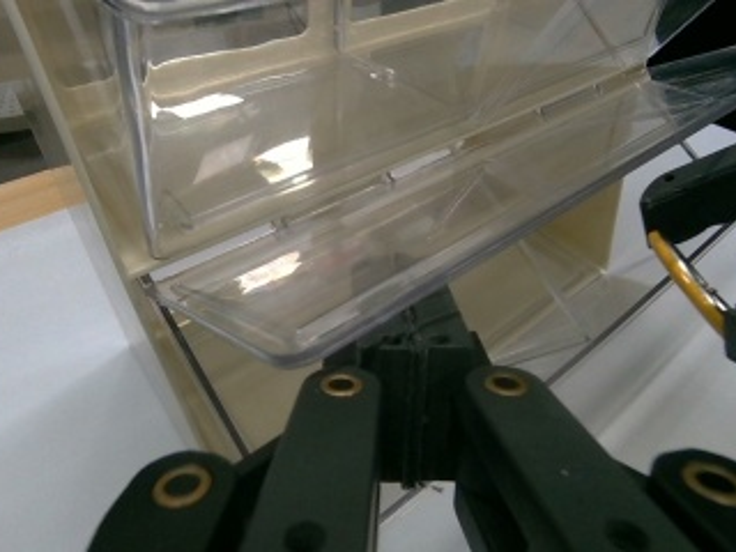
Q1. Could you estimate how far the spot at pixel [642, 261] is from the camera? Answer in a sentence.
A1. Relative to the camera, the spot at pixel [642, 261] sits at a depth of 343 millimeters.

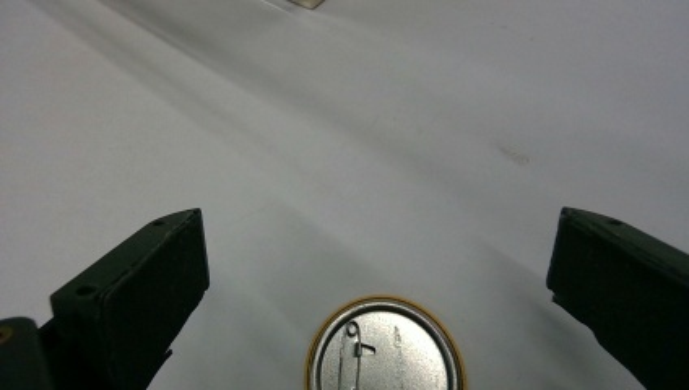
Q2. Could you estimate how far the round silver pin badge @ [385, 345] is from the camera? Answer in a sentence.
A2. Relative to the camera, the round silver pin badge @ [385, 345] sits at a depth of 101 millimeters.

